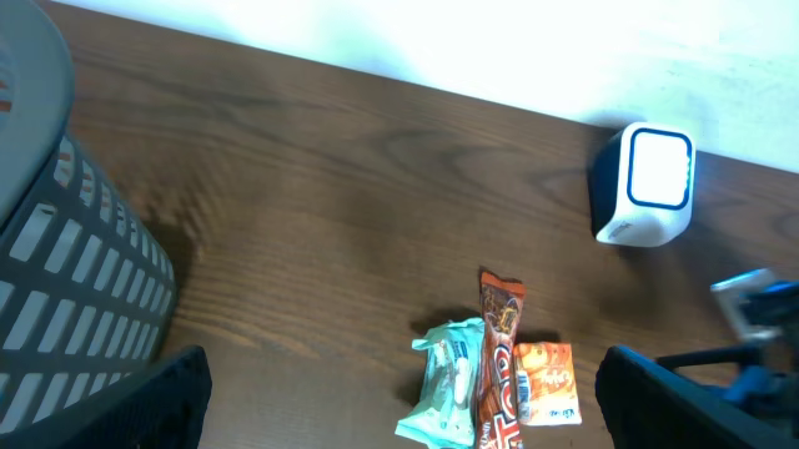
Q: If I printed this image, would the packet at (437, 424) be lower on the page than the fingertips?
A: Yes.
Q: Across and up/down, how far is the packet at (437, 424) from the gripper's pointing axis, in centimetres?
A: In the end effector's frame, pointing the fingers straight at the packet at (437, 424) calls for a shift of 3.1cm to the right and 23.6cm down.
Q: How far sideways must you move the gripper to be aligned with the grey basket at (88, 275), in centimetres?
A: With respect to the gripper tips, the lateral displacement of the grey basket at (88, 275) is 17.6cm to the left.
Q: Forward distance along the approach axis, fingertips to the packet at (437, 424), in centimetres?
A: Counting only the direction the gripper points, the packet at (437, 424) is ahead of the jaw tips by 16.6cm.
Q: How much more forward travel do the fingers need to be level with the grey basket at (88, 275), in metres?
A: The approach depth from the fingertips to the grey basket at (88, 275) is about 0.119m.
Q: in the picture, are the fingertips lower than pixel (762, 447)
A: No.
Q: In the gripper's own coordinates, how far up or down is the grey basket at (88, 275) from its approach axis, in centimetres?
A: The gripper's vertical error to the grey basket at (88, 275), expressed in its own frame, is 5.2cm down.
